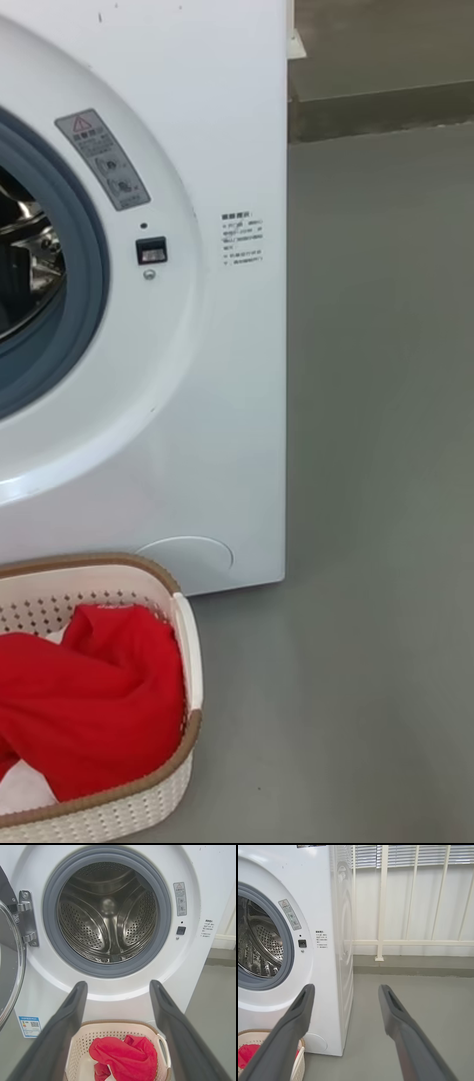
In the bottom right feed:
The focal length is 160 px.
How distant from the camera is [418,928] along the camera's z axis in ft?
4.73

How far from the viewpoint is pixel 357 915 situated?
4.771ft

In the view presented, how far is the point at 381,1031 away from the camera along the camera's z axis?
30.47 inches

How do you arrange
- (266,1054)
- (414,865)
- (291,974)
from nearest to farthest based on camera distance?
1. (266,1054)
2. (291,974)
3. (414,865)

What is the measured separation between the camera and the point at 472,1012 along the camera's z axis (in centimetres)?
90.8

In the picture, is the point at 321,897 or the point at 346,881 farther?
the point at 346,881

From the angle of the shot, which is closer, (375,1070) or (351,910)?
(375,1070)

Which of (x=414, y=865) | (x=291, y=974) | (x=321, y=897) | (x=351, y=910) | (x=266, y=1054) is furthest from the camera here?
(x=414, y=865)

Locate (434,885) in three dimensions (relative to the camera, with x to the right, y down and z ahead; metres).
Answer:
(0.592, -0.594, 1.320)

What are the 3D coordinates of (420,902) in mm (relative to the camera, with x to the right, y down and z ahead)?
(512, -480, 1374)

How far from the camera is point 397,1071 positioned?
561mm

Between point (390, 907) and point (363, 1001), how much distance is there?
85.6cm

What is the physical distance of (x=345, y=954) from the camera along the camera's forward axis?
63.6 centimetres

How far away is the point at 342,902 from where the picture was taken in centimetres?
54.2

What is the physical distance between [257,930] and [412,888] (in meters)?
1.14

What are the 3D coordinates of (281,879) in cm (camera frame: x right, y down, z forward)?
(-18.5, -20.5, 39.2)

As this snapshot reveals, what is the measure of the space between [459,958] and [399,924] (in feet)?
1.96

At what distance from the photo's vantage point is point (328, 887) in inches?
15.42

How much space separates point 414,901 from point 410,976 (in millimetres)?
600

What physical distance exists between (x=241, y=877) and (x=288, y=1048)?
1.703ft

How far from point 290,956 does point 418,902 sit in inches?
48.25

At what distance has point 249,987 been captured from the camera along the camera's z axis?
1.782 ft
